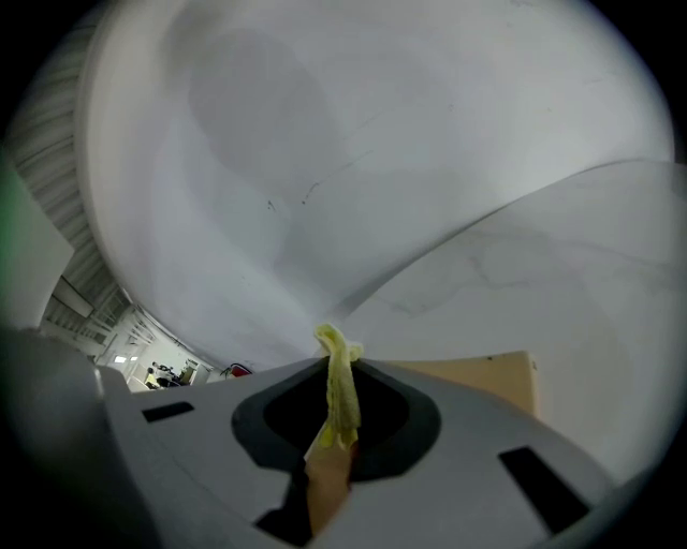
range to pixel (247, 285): 44.5 cm
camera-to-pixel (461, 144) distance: 15.8 cm
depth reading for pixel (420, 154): 18.4 cm
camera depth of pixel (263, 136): 19.6 cm
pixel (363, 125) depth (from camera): 17.4 cm
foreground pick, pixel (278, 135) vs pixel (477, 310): pixel (477, 310)
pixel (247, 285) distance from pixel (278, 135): 39.7 cm
